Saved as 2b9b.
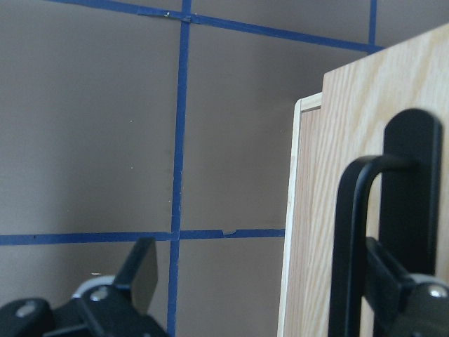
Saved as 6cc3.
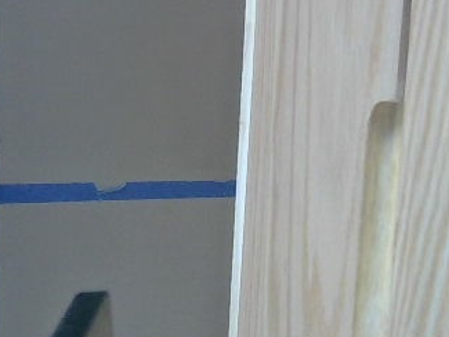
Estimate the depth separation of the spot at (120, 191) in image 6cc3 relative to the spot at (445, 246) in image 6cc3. Depth difference is 165 mm.
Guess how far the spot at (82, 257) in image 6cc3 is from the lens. Approximately 349 mm.
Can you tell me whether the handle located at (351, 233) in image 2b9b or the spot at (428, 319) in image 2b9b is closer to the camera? The closer one is the spot at (428, 319) in image 2b9b.
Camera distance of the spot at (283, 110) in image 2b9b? The spot at (283, 110) in image 2b9b sits about 390 mm away.
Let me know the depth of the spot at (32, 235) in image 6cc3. Somewhere near 340 mm.
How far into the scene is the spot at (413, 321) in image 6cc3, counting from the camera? Maybe 201 mm.
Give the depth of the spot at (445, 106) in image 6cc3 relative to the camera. Close to 186 mm.
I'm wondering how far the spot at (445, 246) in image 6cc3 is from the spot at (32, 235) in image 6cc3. About 225 mm apart.
